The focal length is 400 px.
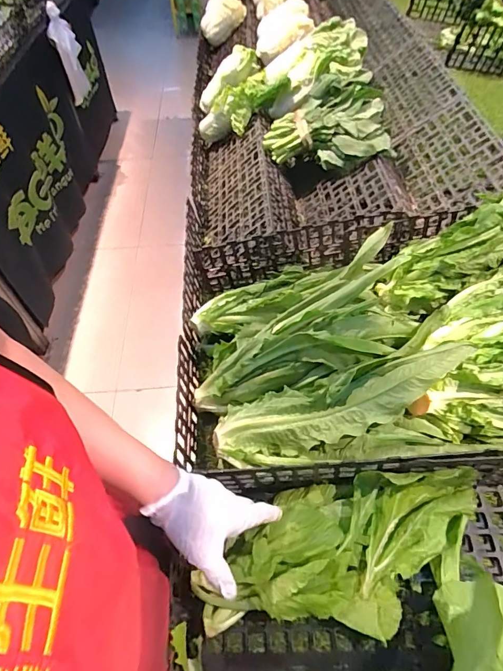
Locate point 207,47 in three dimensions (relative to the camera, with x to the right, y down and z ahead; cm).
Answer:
(-14.0, -91.1, 128.2)

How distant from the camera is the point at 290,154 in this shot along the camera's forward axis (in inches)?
33.33

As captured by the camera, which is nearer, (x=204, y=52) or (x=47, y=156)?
(x=204, y=52)

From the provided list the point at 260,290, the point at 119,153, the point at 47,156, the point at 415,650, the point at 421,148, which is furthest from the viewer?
the point at 119,153

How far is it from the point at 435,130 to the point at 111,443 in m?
0.859

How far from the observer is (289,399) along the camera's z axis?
0.535m

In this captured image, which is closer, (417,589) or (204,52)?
(417,589)

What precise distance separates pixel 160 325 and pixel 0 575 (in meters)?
1.874

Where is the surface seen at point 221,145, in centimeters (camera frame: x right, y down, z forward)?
(-7.6, -47.8, 101.9)

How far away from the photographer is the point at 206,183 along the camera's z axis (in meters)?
0.982

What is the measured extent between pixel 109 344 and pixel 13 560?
187.9 cm

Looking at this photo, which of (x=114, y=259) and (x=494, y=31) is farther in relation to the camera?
(x=114, y=259)

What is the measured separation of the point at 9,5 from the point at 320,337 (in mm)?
1550

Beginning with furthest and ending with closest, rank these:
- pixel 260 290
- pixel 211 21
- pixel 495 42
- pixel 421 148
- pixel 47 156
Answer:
1. pixel 47 156
2. pixel 211 21
3. pixel 495 42
4. pixel 421 148
5. pixel 260 290

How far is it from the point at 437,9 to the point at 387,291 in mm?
1014

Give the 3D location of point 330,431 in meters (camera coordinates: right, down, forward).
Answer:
(0.098, 0.120, 0.505)

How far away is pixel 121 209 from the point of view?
213.9cm

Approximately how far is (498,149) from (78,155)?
1.790 metres

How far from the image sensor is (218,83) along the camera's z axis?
1034mm

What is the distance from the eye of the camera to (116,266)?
1989 millimetres

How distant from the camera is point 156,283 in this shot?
2.013m

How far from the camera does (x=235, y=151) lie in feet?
3.152

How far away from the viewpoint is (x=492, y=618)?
1.161ft
